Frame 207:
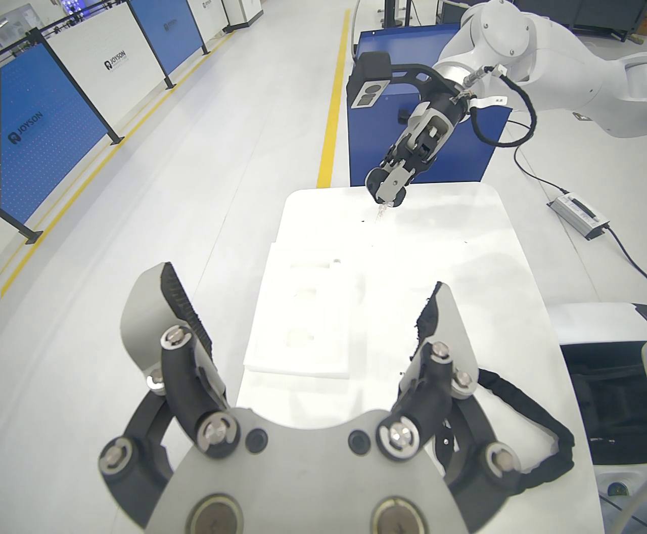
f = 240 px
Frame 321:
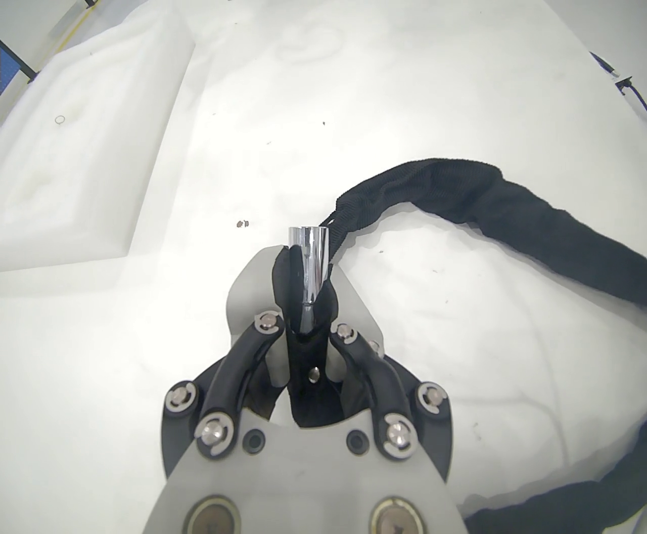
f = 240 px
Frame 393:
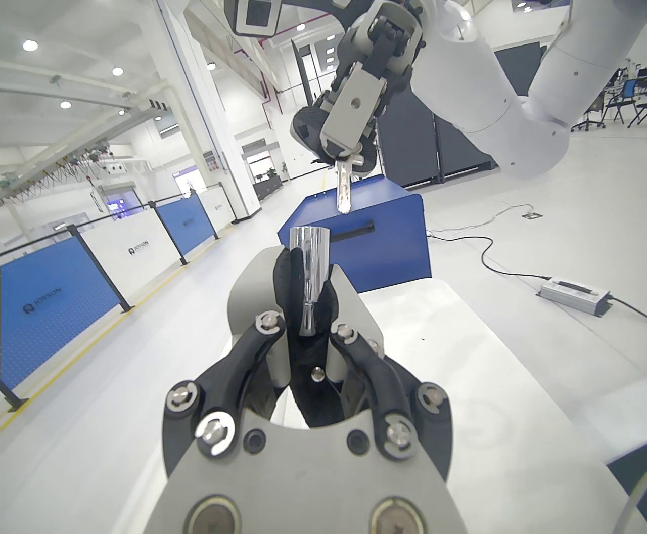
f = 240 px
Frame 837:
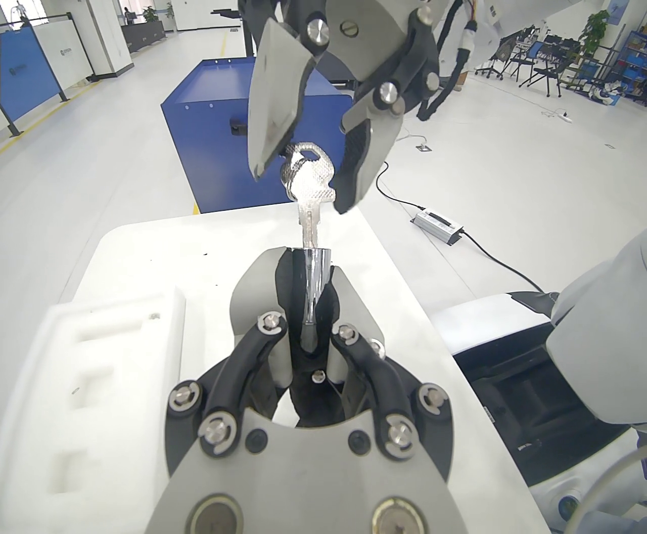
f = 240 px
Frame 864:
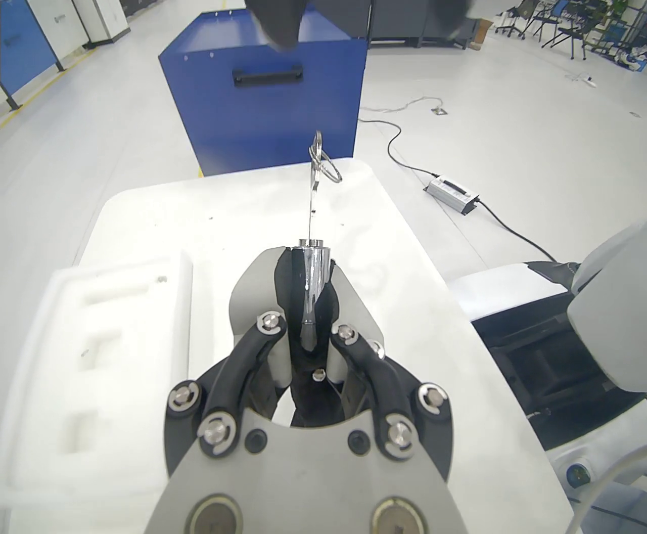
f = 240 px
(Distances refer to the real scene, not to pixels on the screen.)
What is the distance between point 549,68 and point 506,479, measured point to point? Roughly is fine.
Approximately 5.33 m
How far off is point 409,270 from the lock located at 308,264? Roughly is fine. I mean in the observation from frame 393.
Approximately 0.65 m
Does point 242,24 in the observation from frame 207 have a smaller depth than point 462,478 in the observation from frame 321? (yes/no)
No
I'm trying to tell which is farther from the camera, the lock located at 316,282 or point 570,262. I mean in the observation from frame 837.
Point 570,262
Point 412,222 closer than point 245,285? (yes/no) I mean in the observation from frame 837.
No
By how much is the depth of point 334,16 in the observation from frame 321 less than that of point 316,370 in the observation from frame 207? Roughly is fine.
0.18 m
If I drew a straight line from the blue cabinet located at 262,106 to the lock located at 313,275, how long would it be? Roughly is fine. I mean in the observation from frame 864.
Approximately 0.55 m
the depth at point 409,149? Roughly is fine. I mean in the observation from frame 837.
Approximately 2.28 m
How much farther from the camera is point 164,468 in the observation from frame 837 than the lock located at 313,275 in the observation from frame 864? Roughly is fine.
0.13 m
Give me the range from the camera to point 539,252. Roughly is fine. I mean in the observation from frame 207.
Approximately 1.16 m
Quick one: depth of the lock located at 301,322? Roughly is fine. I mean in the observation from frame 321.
Approximately 0.10 m
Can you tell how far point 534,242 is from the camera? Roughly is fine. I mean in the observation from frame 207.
Approximately 1.19 m
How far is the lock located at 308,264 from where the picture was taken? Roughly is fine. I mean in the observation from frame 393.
Approximately 0.11 m
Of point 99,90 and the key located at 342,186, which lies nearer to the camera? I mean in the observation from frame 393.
The key located at 342,186
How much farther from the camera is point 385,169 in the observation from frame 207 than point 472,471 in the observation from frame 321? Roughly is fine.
0.22 m
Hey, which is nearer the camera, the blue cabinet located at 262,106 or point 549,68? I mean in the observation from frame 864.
The blue cabinet located at 262,106
